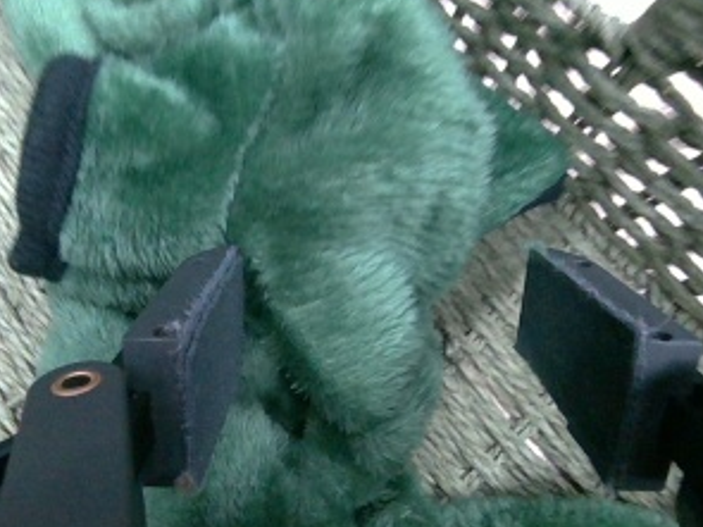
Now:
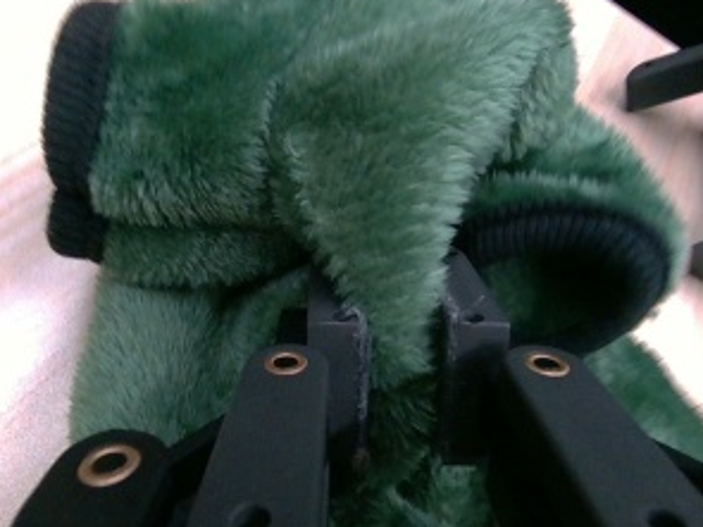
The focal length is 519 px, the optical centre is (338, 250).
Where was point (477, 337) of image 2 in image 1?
on the gripper
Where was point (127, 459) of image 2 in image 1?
on the gripper
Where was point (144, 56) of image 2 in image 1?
moved
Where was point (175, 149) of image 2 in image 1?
moved
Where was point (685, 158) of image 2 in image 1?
out of view
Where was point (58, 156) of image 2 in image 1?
on the gripper
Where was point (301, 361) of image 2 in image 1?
on the gripper
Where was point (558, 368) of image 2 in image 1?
on the gripper
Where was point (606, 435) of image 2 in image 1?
on the gripper
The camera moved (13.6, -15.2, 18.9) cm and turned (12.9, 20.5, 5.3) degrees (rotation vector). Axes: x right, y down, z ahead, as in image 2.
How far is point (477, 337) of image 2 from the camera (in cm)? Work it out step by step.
Match in image 1: it moves with the camera, so can't triangulate
Depth ≈ 7.6 cm
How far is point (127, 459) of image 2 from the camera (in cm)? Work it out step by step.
Match in image 1: it moves with the camera, so can't triangulate
Depth ≈ 5.8 cm
